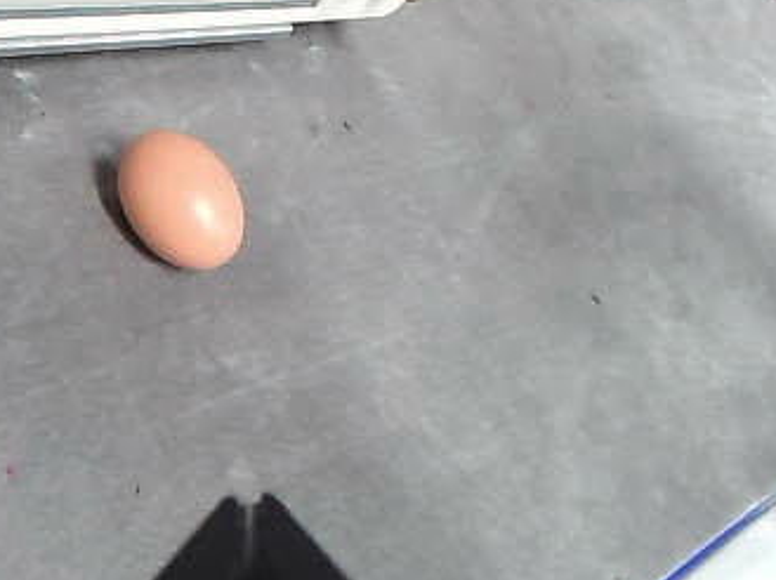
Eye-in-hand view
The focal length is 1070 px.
Measured across, the egg seen at column 178, row 189 comes to 59 millimetres.
